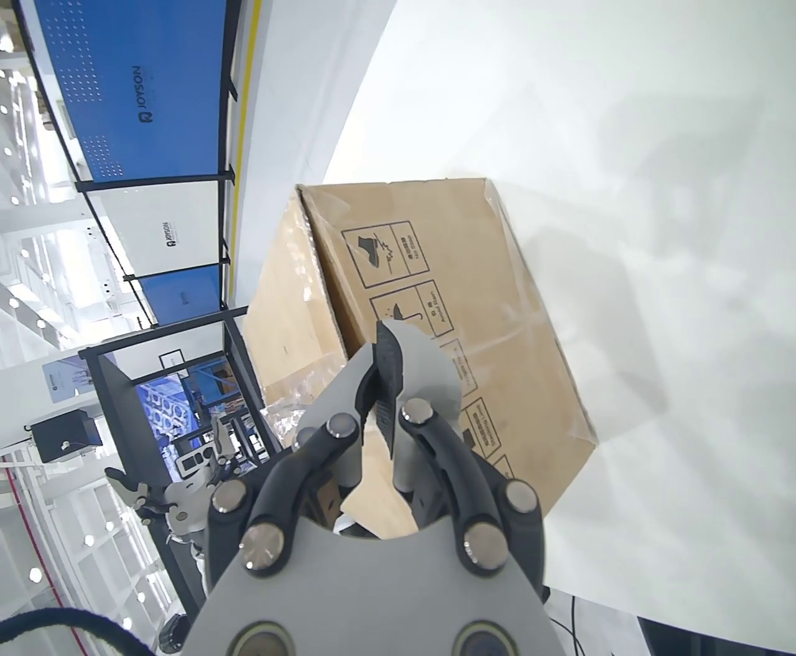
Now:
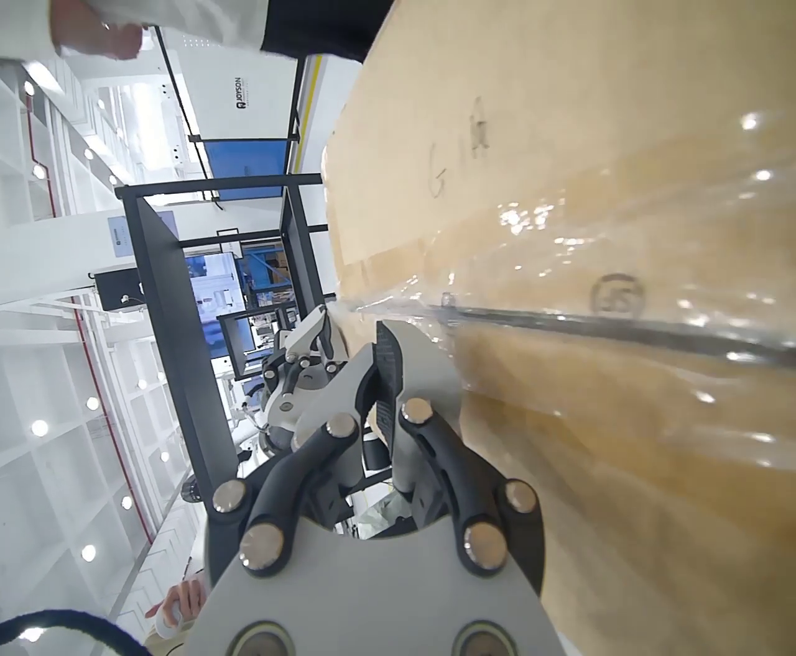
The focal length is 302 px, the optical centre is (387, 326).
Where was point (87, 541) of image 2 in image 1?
out of view
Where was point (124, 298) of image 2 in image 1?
[65, 445]
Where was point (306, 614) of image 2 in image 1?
on the gripper
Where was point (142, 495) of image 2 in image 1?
out of view
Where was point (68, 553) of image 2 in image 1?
out of view
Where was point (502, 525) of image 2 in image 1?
on the gripper
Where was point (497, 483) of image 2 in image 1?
on the gripper
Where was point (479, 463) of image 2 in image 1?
on the gripper
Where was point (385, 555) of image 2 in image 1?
on the gripper
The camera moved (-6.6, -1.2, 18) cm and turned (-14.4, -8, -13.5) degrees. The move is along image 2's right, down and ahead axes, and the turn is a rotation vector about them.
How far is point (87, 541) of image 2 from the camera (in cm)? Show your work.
Match in image 1: out of view, so can't triangulate
Depth ≈ 284.6 cm
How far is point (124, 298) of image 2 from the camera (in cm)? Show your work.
Match in image 1: (65, 445)
Lens distortion: too large to triangulate
Depth ≈ 240.7 cm
